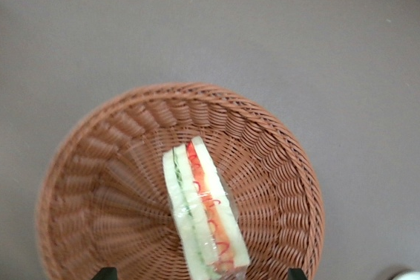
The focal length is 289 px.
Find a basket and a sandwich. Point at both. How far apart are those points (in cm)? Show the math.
Basket: at (83, 220), depth ≈ 32.2 cm
Sandwich: at (204, 217), depth ≈ 24.0 cm
Difference across the image ≈ 14.3 cm
Depth difference = 32.2 − 24.0 = 8.2 cm
Straight-line distance = √(difference across the image² + depth difference²) = √(14.3² + 8.2²) = 16.5 cm
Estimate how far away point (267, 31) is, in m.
0.33
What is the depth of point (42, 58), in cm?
32.2
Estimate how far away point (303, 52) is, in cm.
33.9
